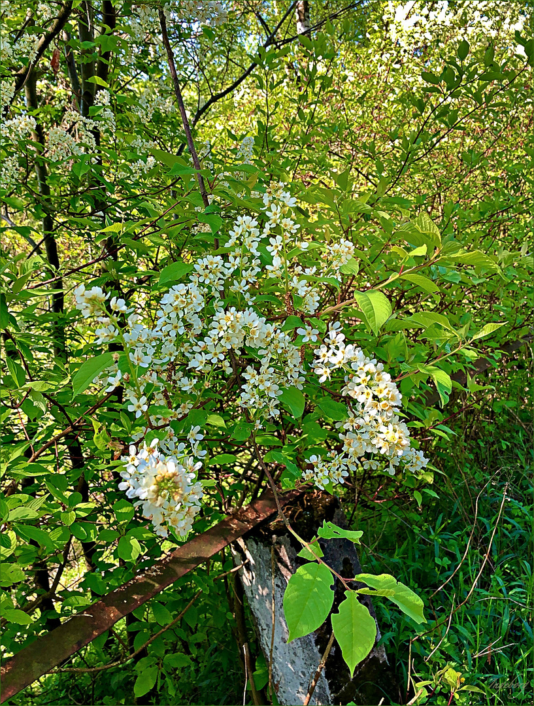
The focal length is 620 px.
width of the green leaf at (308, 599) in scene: 0.047 metres
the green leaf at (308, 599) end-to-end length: 0.080 metres
